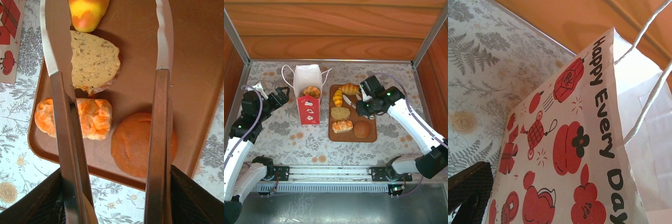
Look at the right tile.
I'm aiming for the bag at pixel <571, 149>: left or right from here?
left
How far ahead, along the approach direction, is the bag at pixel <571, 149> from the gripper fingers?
0.085 m
